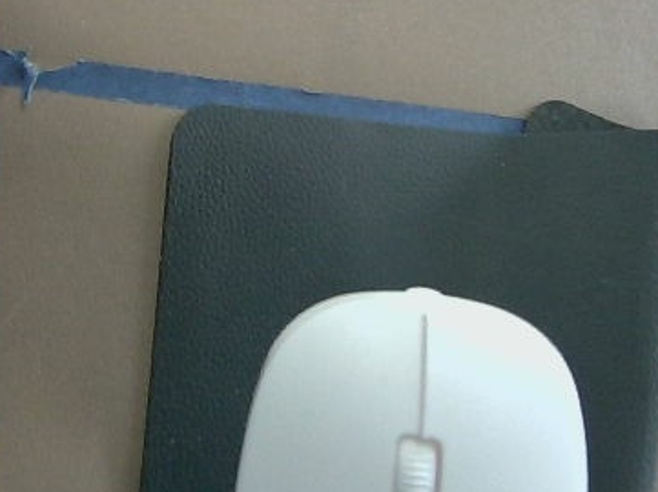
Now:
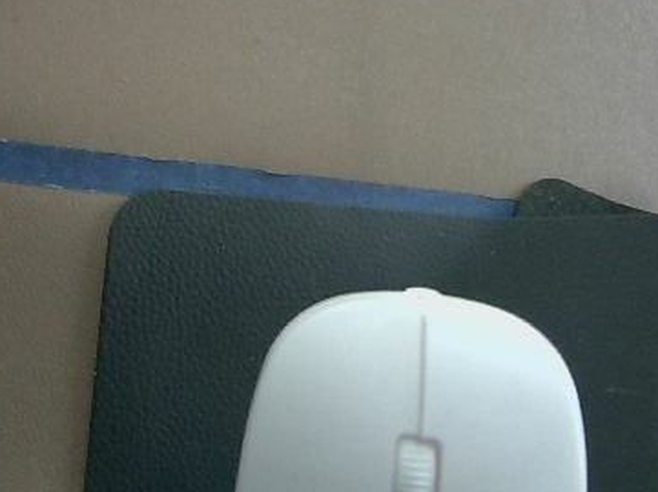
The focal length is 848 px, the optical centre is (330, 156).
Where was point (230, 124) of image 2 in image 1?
[273, 50]
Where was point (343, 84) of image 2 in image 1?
[372, 16]
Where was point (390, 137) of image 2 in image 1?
[413, 62]
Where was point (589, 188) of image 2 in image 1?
[591, 110]
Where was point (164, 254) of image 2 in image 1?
[218, 159]
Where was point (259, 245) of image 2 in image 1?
[299, 153]
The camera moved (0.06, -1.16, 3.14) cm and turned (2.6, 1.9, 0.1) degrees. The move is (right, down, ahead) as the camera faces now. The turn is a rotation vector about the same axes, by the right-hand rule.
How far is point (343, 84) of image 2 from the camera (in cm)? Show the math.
Same point in image 1: (372, 16)
Lens distortion: small
Corrected for the turn = (372, 16) rotated by (-2.6, -1.9, -0.1) degrees = (343, 55)
Parallax in y = 55 - 84 = -29 px
Pixels from centre = 55 - 156 = -101 px
Depth = (focal length · move down - pixels from centre · move ahead) / parallax = (848 · (-1.16) - (-101) · 3.14) / (-29) = (-983.68 - (-317.14)) / (-29) = -666.54 / (-29) = 23.0 cm
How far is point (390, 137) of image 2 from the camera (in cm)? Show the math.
Same point in image 1: (413, 62)
Lens distortion: small
Corrected for the turn = (413, 62) rotated by (-2.6, -1.9, -0.1) degrees = (384, 101)
Parallax in y = 101 - 137 = -36 px
Pixels from centre = 101 - 156 = -55 px
Depth = (focal length · move down - pixels from centre · move ahead) / parallax = (848 · (-1.16) - (-55) · 3.14) / (-36) = (-983.68 - (-172.7)) / (-36) = -810.98 / (-36) = 22.5 cm
